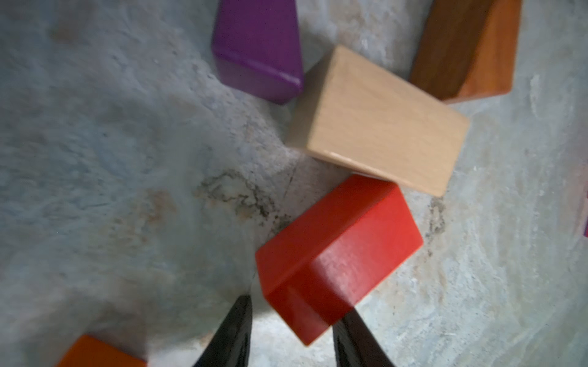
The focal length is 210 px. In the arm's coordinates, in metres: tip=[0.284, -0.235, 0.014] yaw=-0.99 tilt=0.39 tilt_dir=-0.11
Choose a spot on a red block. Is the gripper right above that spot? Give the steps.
Red block: pixel (341, 247)
Going straight down, the gripper lands at: (290, 303)
Error right in the image ~ 0.013 m
Error up in the image ~ 0.034 m
Image right, in the arm's axes = (cos(yaw), sin(yaw)) = (cos(-0.99), sin(-0.99)) = (0.549, -0.836)
Image up, in the arm's axes = (-sin(yaw), cos(yaw)) = (0.836, 0.549)
Move = error right * image right + error up * image up = 0.013 * (0.549, -0.836) + 0.034 * (0.836, 0.549) = (0.036, 0.008) m
New position = tip + move = (0.284, -0.235) + (0.036, 0.008) = (0.320, -0.227) m
Length of the move = sqrt(0.036**2 + 0.008**2) = 0.037 m
Lined up (within 0.02 m)? 0.037 >= 0.02, so no
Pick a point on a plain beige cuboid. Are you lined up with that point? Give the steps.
Plain beige cuboid: pixel (368, 123)
Going straight down, the gripper lands at: (290, 303)
Error right in the image ~ 0.020 m
Error up in the image ~ 0.073 m
Image right, in the arm's axes = (cos(yaw), sin(yaw)) = (cos(-0.99), sin(-0.99)) = (0.549, -0.836)
Image up, in the arm's axes = (-sin(yaw), cos(yaw)) = (0.836, 0.549)
Move = error right * image right + error up * image up = 0.020 * (0.549, -0.836) + 0.073 * (0.836, 0.549) = (0.072, 0.023) m
New position = tip + move = (0.284, -0.235) + (0.072, 0.023) = (0.356, -0.212) m
Length of the move = sqrt(0.072**2 + 0.023**2) = 0.076 m
Lined up (within 0.02 m)? 0.076 >= 0.02, so no
